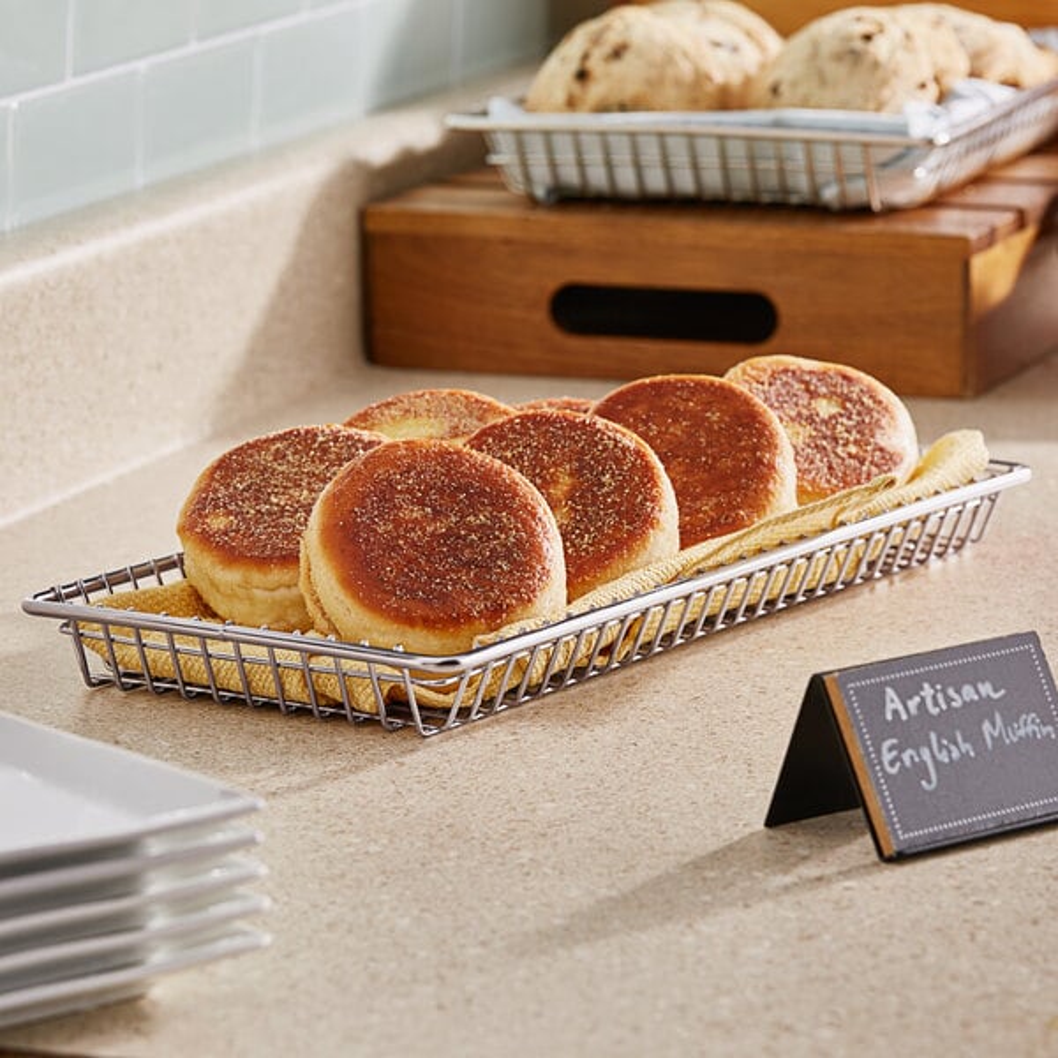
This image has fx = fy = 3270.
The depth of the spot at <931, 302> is 64 inches.
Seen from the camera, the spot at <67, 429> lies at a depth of 57 inches.
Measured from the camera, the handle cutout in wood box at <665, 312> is 71 inches away.
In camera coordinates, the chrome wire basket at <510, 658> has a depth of 44 inches.
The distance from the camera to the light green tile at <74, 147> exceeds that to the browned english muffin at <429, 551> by 15 inches.
